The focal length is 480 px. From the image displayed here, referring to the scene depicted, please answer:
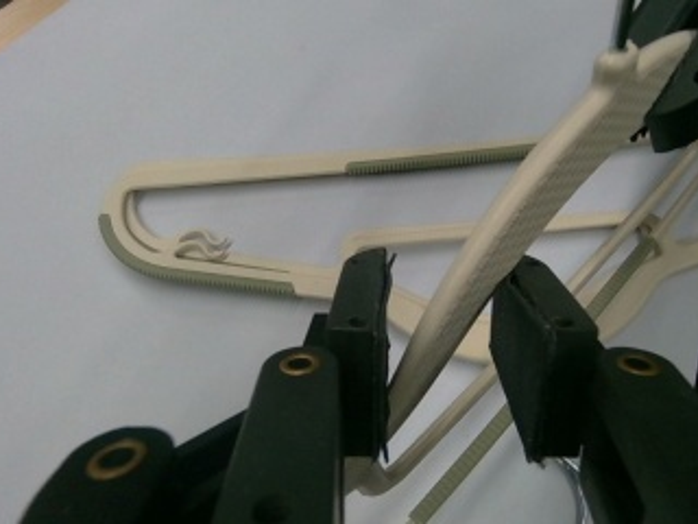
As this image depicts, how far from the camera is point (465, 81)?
293 millimetres

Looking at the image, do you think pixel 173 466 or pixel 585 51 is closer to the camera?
pixel 173 466

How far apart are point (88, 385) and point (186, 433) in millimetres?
56

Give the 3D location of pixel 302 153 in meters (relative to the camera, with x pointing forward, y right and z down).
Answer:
(0.281, -0.027, -0.063)

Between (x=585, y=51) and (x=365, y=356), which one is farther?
(x=585, y=51)

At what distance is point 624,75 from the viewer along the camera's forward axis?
7.7 centimetres

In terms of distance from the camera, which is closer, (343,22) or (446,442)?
(446,442)

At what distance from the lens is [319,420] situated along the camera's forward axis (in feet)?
0.202

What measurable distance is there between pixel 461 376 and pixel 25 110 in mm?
337

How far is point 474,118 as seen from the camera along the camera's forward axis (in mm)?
276

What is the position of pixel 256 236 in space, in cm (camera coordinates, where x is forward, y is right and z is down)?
(25.6, -4.8, -1.3)

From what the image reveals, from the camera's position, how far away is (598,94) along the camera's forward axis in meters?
0.081

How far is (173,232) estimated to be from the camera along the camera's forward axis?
26.6 cm

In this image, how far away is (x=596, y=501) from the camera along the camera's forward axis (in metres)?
0.066

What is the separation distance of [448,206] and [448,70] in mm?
110

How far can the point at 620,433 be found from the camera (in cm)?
6.0

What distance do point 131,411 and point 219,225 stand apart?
0.100 m
